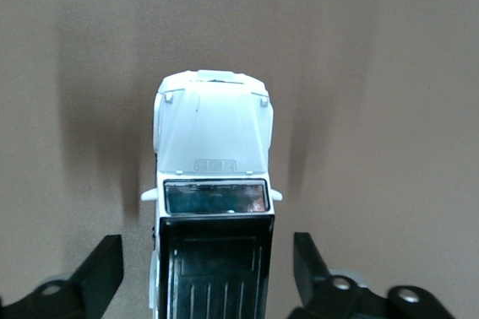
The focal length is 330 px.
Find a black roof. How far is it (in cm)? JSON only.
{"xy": [215, 264], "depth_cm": 11.4}
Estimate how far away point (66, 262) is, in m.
0.158
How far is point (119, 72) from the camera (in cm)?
14.6
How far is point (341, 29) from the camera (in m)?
0.160
